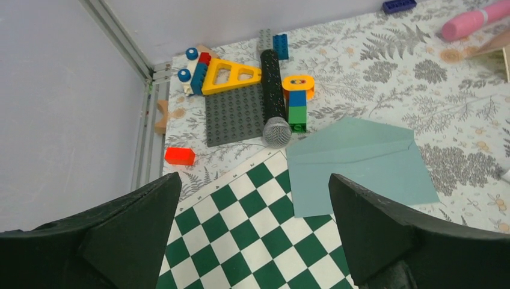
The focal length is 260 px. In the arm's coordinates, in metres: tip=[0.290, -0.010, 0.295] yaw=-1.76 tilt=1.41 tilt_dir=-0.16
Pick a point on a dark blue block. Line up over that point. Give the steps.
Dark blue block: pixel (296, 96)
Spot straight below the gripper: (288, 253)
Error right in the image ≈ 0.034 m
Error up in the image ≈ 0.273 m
Image right, in the arm's axes = (cos(yaw), sin(yaw)) = (cos(-1.76), sin(-1.76)) = (-0.188, -0.982)
Image up, in the arm's axes = (-sin(yaw), cos(yaw)) = (0.982, -0.188)
Move = error right × image right + error up × image up = 0.034 × (-0.188, -0.982) + 0.273 × (0.982, -0.188) = (0.262, -0.085) m
Target = tip + move = (0.290, -0.010) + (0.262, -0.085) = (0.552, -0.095) m
Length of the move = √(0.262² + (-0.085)²) = 0.275 m
Lined up to begin with (within 0.02 m)? 0.275 ≥ 0.02, so no
